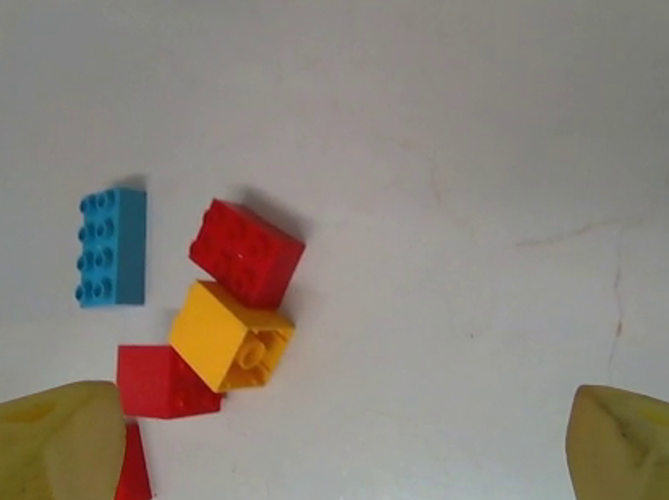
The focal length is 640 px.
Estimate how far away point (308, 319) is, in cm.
27.9
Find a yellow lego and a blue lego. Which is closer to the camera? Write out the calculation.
Yellow lego: at (234, 345), depth ≈ 25.9 cm
Blue lego: at (110, 264), depth ≈ 33.6 cm
Comparison: 25.9 < 33.6
Closer to the camera: yellow lego
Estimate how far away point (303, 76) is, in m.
0.305
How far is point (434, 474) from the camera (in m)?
0.233
